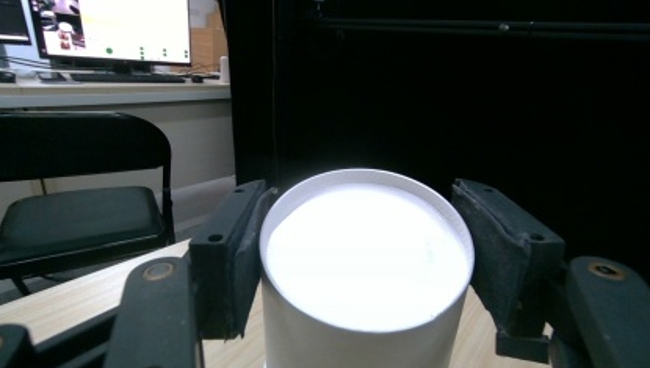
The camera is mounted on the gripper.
Hey, which is nearer the camera, the lit monitor at (113, 25) or the spot at (382, 323)? Answer: The spot at (382, 323)
Give the depth of the spot at (491, 28) relative to the camera. Use m. A rough figure will do. Answer: 0.9 m
Point to the keyboard, then give the depth in m. Answer: (113, 75), 1.5 m
please estimate depth for the spot at (429, 16)
Use m. A rough figure will do. Answer: 1.1 m
